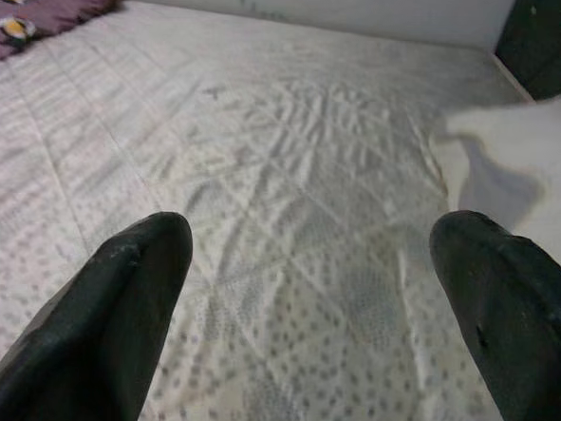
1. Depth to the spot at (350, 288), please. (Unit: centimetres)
43.6cm.
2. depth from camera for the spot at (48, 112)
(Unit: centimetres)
68.3cm.
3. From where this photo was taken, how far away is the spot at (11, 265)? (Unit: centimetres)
41.9cm.
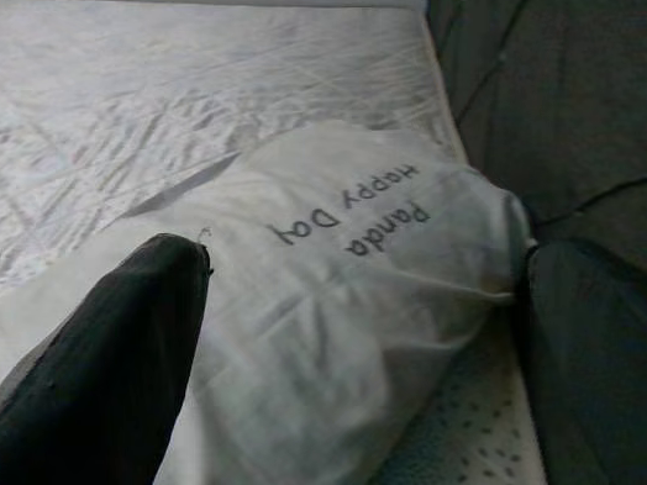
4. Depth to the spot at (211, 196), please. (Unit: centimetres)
42.9cm.
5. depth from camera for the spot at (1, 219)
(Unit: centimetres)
66.1cm.
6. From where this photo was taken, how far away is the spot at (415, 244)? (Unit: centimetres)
40.3cm.
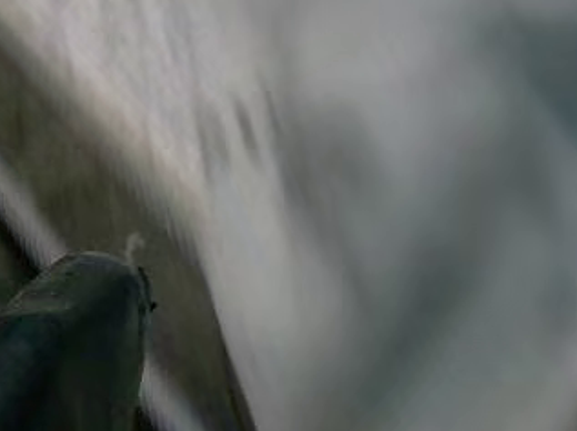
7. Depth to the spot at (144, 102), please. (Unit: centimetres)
26.8cm.
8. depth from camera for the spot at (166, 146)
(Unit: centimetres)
24.6cm.
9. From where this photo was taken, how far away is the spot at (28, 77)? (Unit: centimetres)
29.3cm.
